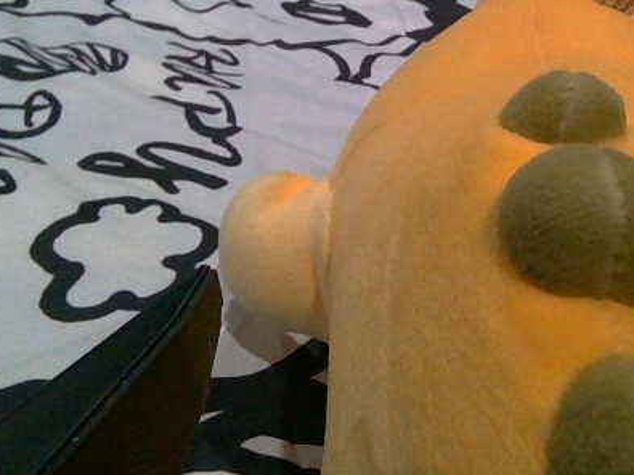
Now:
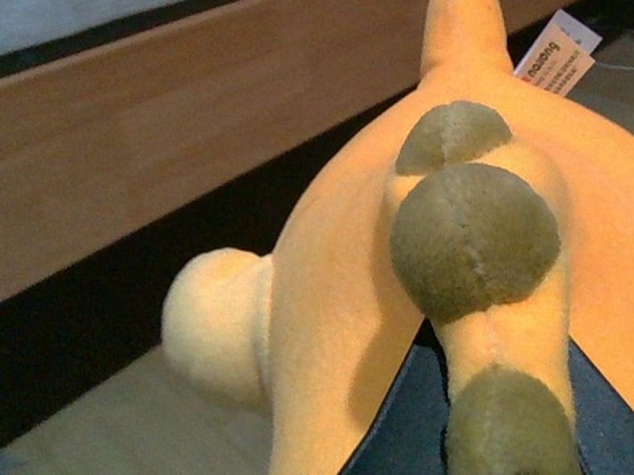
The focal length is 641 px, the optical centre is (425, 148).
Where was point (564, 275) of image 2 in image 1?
moved
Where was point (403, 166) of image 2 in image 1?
moved
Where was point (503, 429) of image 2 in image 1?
on the gripper
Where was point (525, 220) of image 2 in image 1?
moved
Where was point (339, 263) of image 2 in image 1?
moved
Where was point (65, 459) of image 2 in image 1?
out of view
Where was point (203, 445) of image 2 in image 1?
out of view
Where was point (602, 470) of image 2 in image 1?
on the gripper
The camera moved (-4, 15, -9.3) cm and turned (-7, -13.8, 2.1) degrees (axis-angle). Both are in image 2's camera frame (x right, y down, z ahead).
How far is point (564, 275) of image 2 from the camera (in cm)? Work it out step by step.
In image 1: it moved, so can't triangulate
Depth ≈ 7.5 cm
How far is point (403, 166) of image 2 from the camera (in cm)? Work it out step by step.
In image 1: it moved, so can't triangulate
Depth ≈ 8.1 cm
